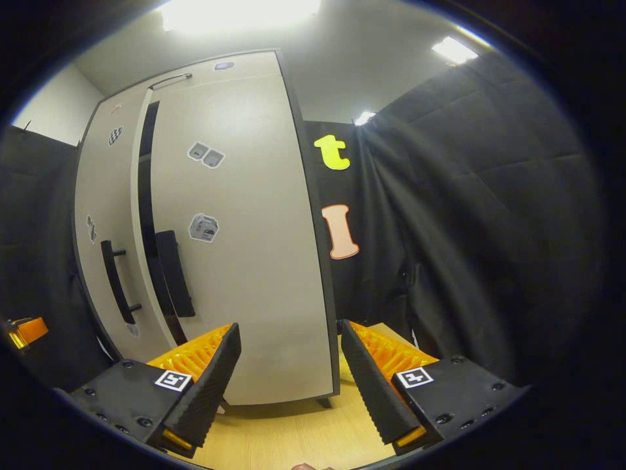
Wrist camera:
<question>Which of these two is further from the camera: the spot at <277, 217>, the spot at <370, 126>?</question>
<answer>The spot at <370, 126>.</answer>
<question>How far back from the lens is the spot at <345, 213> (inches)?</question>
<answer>44.3 inches, roughly.</answer>
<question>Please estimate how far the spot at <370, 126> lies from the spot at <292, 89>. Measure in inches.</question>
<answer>Estimated: 43.5 inches.</answer>
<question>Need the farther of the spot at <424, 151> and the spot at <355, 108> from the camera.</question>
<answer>That's the spot at <355, 108>.</answer>
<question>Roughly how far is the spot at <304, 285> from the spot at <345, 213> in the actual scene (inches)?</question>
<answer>approx 34.0 inches</answer>
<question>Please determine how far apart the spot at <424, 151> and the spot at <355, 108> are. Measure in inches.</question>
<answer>I'd say 35.6 inches.</answer>
